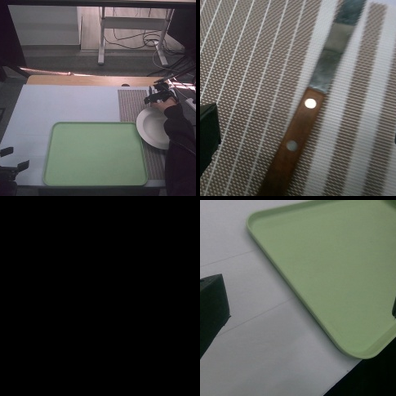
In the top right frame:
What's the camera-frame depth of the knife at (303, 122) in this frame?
Approximately 10.9 cm.
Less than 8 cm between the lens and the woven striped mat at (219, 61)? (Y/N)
N.
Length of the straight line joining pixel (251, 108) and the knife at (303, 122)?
Approximately 3.7 cm.
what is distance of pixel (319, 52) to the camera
Approximately 12.3 cm.
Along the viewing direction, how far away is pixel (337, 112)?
Approximately 11.6 cm.
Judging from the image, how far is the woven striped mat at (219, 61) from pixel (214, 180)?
Approximately 8.0 cm.
